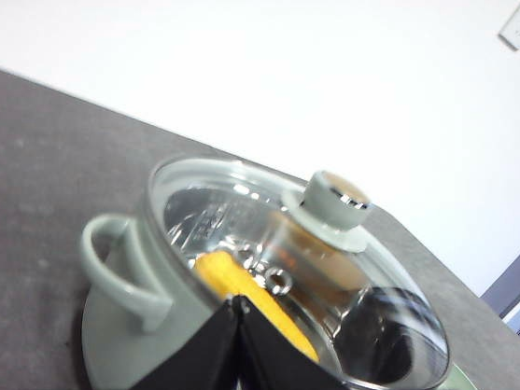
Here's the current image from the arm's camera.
Question: Do you know how far the fingertips are from the lid at (x=374, y=331) (inches)?
Answer: 10.3

Question: Should the TCP slide left or right to align with the corn at (x=217, y=268)?
Answer: left

